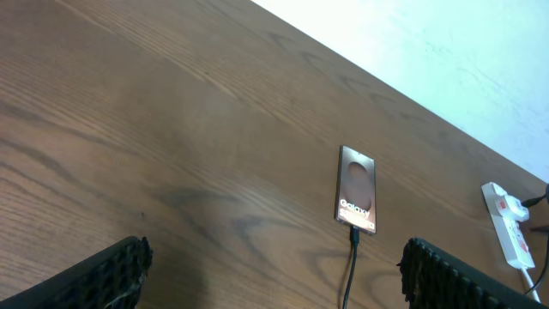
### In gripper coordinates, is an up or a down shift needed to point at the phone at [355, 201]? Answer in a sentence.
Move down.

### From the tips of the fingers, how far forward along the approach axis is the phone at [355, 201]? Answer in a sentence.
The phone at [355, 201] is 12.7 inches ahead.

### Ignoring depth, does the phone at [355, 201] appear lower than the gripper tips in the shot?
No.

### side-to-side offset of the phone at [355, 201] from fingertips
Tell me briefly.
5.3 inches right, approximately.

